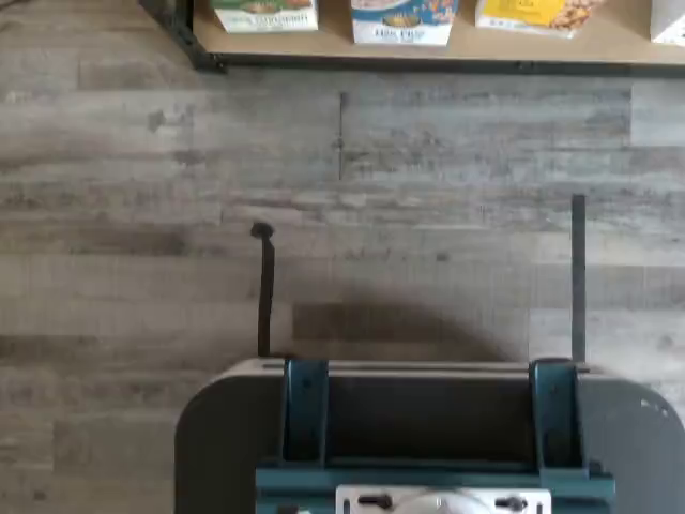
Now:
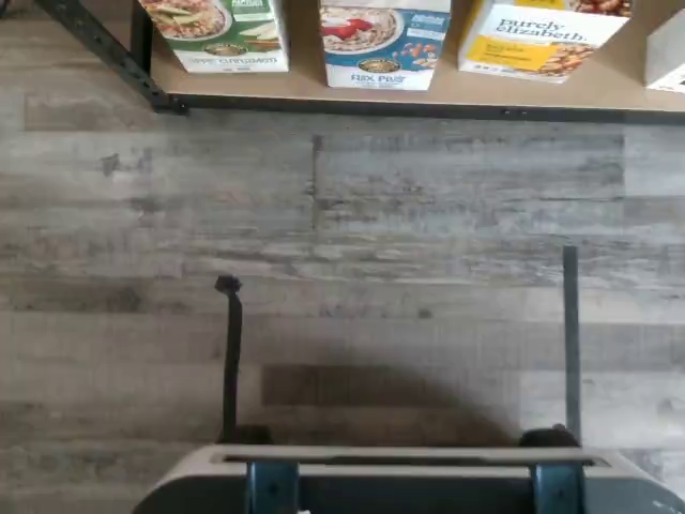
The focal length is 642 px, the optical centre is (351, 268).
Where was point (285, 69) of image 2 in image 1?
[314, 27]
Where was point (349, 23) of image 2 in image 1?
out of view
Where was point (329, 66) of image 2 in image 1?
[355, 23]
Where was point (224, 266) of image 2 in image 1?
[258, 213]
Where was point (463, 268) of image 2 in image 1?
[479, 214]
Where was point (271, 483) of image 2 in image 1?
[305, 378]
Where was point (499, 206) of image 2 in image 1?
[512, 156]
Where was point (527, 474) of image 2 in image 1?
[527, 376]
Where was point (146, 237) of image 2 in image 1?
[187, 186]
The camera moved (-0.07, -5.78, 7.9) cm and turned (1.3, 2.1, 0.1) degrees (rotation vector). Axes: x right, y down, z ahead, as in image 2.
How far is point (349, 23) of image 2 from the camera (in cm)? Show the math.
Same point in image 1: out of view, so can't triangulate
Depth ≈ 63.5 cm
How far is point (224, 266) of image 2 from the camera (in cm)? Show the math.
Same point in image 1: (258, 213)
Lens distortion: small
With the camera's turn undone = (258, 213) rotated by (-1.3, -2.1, -0.1) degrees = (234, 228)
Shift in y = 228 - 266 = -38 px
Pixels from centre = 228 - 268 = -40 px
Depth = (focal length × move down - pixels from centre × move ahead) / shift = (642 × (-5.78) - (-40) × 7.9) / (-38) = (-3710.76 - (-316)) / (-38) = -3394.76 / (-38) = 89.3 cm
